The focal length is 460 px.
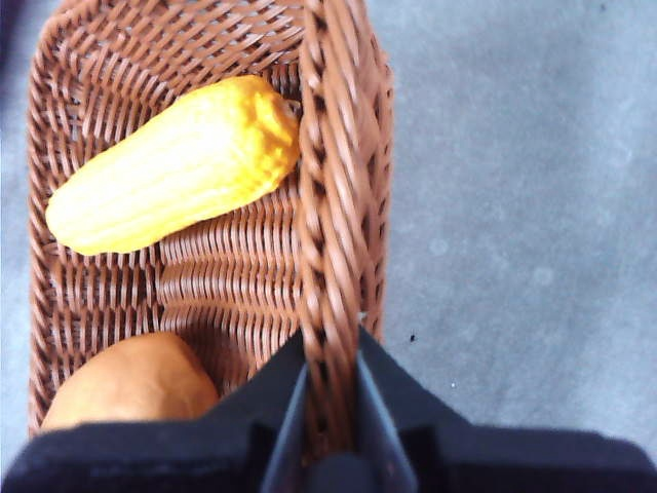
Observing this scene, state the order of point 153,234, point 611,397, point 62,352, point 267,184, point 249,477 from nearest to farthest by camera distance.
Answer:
1. point 249,477
2. point 267,184
3. point 153,234
4. point 62,352
5. point 611,397

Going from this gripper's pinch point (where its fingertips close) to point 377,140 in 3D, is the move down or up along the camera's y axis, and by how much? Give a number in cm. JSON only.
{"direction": "up", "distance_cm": 5.7}

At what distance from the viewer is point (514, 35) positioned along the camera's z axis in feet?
0.998

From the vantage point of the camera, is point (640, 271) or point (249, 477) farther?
point (640, 271)

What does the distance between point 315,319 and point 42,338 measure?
0.538 ft

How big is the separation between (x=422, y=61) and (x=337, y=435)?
11.00 inches

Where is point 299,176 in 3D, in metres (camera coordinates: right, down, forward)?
(-0.015, -0.028, 0.187)

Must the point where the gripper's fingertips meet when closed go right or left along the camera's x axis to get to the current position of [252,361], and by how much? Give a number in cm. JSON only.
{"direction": "left", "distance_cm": 3.4}

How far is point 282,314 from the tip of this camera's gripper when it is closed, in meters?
0.051

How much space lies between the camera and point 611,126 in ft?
0.903

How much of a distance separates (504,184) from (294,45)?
0.159 metres

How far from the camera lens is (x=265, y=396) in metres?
0.089

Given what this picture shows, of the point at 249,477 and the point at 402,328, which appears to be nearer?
the point at 249,477

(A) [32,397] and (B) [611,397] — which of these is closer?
(A) [32,397]

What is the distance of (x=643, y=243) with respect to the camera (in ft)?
0.847

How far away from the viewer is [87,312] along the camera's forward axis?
8.76 inches

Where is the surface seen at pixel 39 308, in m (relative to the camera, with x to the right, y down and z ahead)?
(-0.133, 0.029, 0.209)

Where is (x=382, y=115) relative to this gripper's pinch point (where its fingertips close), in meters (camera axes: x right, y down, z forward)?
(0.015, -0.067, 0.012)

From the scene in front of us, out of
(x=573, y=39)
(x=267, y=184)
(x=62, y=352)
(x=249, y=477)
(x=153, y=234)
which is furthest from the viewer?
(x=573, y=39)

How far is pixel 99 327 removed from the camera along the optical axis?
0.225m

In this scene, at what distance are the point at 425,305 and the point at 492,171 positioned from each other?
0.309 ft

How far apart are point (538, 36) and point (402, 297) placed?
0.621ft

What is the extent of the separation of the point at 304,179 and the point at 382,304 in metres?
0.072

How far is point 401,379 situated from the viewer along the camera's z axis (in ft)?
0.320

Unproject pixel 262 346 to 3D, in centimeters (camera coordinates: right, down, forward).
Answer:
(-3.0, 4.1, 18.6)

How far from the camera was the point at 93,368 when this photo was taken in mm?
185

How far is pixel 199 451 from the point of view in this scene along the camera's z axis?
5.5 centimetres
